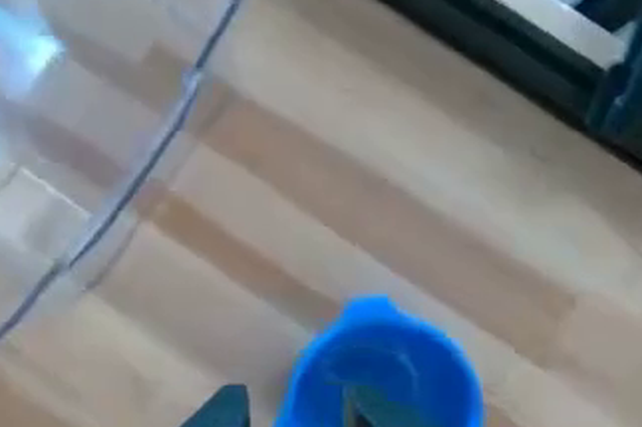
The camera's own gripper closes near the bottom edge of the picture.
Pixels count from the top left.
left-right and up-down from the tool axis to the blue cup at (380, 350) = 4.6 cm to the right, then 5.4 cm down.
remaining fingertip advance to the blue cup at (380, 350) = 14.0 cm.
